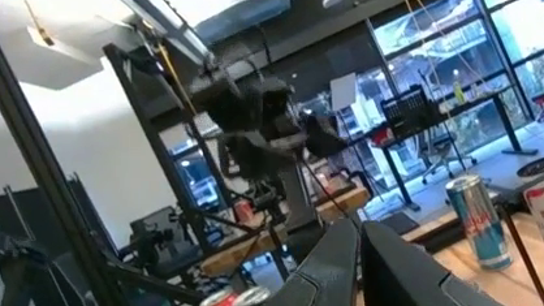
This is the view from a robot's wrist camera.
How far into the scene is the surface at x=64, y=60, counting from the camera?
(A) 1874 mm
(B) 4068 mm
(B) 4068 mm
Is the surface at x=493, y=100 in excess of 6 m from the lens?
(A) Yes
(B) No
(B) No
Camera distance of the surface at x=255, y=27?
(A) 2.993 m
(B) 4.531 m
(B) 4.531 m
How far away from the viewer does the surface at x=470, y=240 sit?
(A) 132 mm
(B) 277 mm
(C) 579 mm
(C) 579 mm
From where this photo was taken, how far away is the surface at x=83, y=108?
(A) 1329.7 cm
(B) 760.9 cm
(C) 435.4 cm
(C) 435.4 cm
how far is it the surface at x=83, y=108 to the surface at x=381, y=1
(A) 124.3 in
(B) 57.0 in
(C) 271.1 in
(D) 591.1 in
(A) 124.3 in
